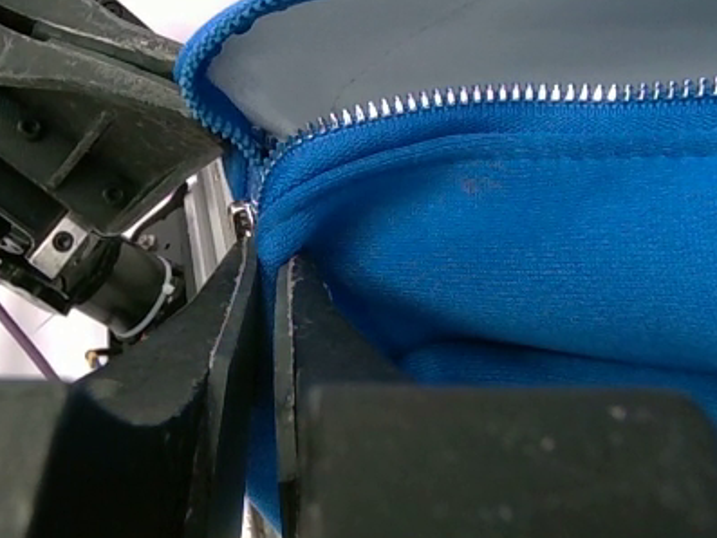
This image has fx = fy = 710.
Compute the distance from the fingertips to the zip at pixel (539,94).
63mm

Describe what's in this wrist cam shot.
A close-up of black gripper fingers at a blue fabric item with an open metal-toothed zip and a grey interior, with black mechanical parts and a cable-tied cylinder at the left.

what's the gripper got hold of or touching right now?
It's pinching blue fabric just below the zip pull.

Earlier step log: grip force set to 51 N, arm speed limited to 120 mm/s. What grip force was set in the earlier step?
The grip force was set to 51 N.

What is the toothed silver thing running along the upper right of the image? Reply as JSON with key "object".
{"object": "zip teeth"}

